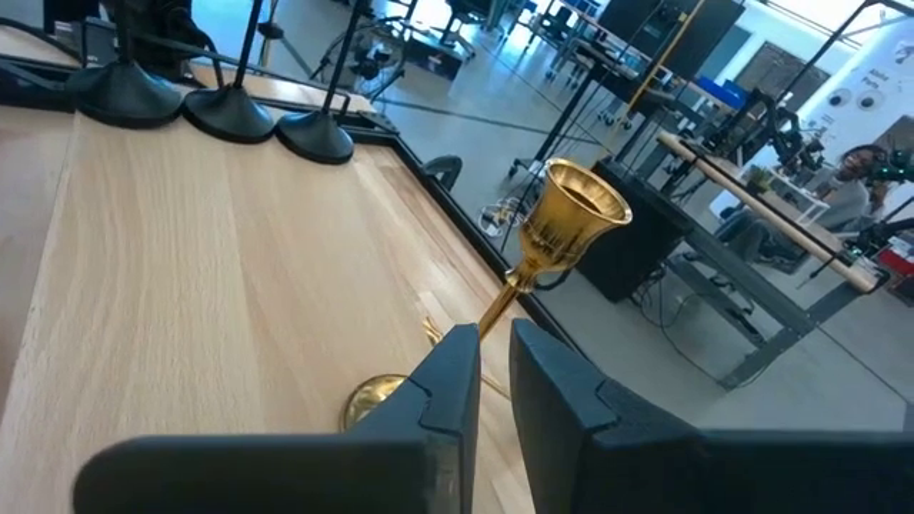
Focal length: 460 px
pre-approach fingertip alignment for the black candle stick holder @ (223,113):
19.1 cm left, 3.7 cm up
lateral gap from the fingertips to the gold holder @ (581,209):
3.1 cm right
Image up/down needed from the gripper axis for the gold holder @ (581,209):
up
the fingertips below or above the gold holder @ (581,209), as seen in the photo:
below
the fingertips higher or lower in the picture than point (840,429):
higher
